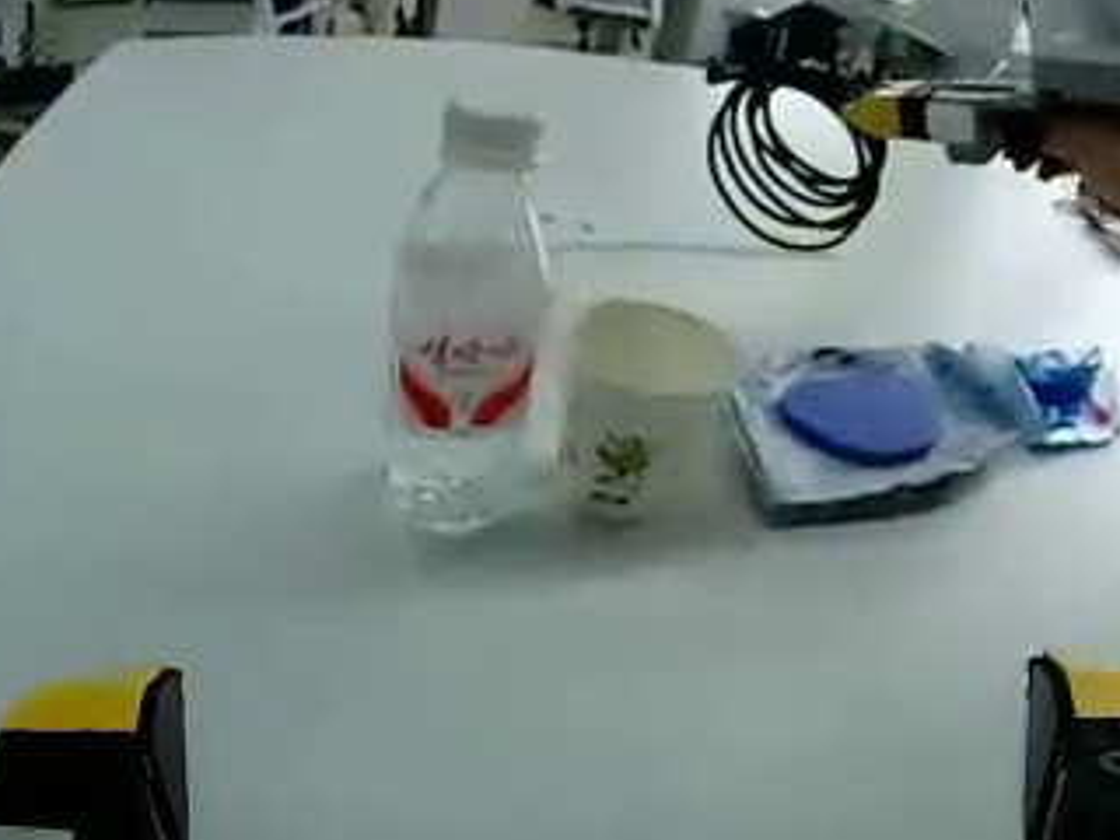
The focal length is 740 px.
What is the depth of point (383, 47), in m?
0.890
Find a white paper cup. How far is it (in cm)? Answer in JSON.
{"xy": [656, 369], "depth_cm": 30.6}
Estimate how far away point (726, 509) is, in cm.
34.5
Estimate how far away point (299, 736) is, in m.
0.214
